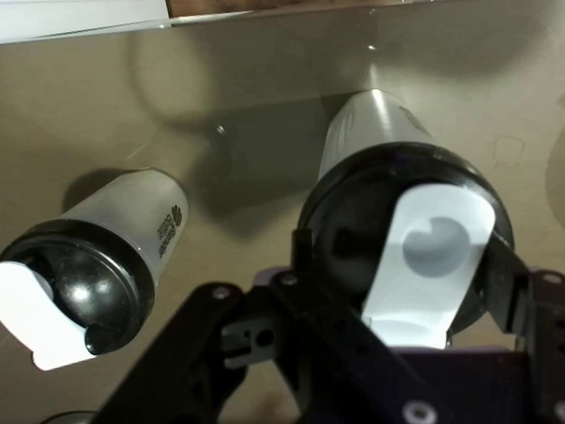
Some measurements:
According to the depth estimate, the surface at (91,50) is 35.5 cm from the camera.
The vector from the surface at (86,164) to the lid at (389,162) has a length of 32.4 cm.
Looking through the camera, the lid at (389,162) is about 15.8 cm away.
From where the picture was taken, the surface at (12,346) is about 51.5 cm away.
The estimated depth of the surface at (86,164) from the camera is 40.0 cm.
